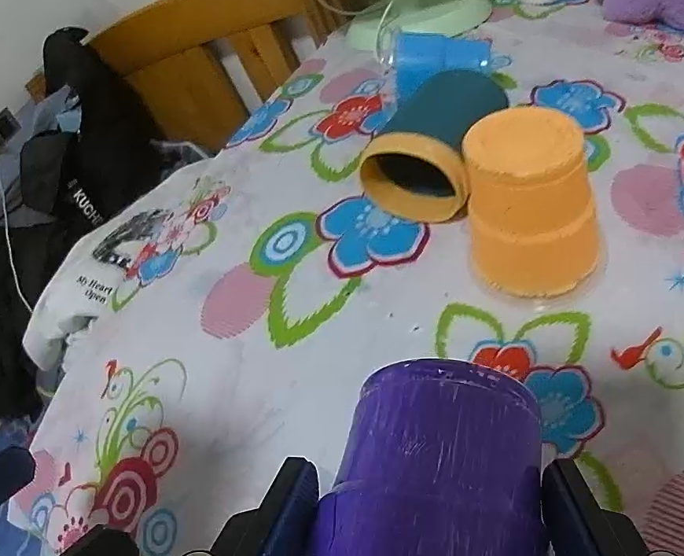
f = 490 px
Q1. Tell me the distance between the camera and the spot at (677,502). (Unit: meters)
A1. 0.142m

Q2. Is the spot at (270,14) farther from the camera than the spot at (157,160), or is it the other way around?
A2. The spot at (157,160)

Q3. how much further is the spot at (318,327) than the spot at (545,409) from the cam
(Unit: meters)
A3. 0.080m

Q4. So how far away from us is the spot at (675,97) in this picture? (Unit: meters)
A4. 0.295m

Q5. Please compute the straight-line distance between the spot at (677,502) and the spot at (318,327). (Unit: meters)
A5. 0.203m

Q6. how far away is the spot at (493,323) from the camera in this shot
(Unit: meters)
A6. 0.230m

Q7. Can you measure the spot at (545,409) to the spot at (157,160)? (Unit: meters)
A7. 0.986m

